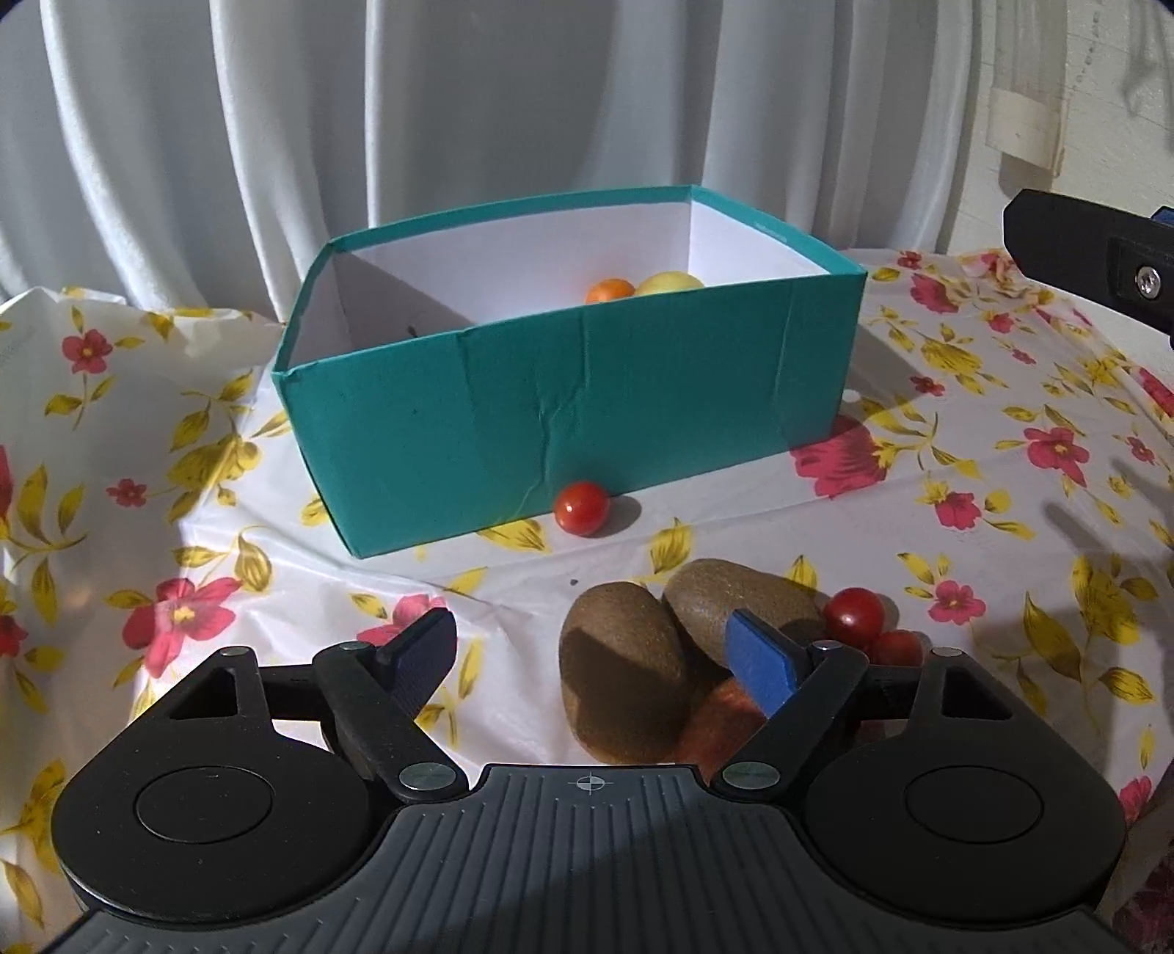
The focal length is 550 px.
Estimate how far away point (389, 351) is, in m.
0.19
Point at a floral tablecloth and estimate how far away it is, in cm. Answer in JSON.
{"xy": [991, 456], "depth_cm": 29.7}
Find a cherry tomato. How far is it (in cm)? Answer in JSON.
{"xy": [582, 505], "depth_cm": 25.3}
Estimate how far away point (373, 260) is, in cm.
34.9
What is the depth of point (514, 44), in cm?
35.9
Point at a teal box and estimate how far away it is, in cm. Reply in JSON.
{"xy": [558, 412], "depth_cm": 23.5}
